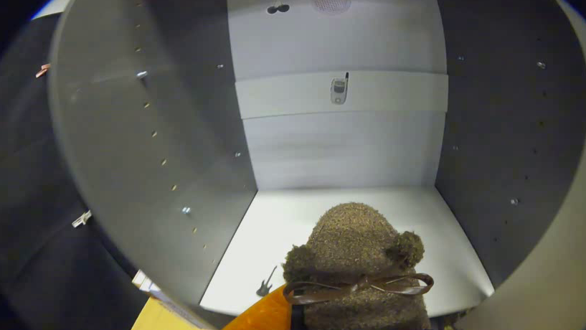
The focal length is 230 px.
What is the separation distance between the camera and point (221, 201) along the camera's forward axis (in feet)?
1.05

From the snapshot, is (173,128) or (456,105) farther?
(456,105)

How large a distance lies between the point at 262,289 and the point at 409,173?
13.06 inches

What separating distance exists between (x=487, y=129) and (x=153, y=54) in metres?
0.39

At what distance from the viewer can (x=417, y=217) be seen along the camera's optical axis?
314 mm

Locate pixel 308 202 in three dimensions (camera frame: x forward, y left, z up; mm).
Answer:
(401, -27, -74)

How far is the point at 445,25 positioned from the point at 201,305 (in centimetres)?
57.1

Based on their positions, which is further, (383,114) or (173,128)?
(383,114)

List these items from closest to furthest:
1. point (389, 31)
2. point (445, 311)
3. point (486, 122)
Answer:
point (445, 311), point (486, 122), point (389, 31)

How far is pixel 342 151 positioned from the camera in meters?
0.40

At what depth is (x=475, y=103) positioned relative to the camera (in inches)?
9.23

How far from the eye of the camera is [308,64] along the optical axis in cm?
33.8

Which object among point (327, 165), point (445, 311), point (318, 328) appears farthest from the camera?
point (327, 165)

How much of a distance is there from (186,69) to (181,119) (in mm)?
74

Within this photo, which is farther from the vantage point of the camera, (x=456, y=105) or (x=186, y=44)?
(x=456, y=105)

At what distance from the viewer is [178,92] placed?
0.23 metres

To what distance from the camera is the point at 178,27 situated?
20.8cm

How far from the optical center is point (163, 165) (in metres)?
0.21

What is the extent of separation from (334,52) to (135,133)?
29.8cm

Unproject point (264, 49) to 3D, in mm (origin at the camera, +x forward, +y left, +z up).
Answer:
(336, 49, 213)

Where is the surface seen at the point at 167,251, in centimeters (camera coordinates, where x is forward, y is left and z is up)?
(19.3, 12.6, -9.3)

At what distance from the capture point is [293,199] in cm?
41.9

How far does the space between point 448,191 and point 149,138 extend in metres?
0.42
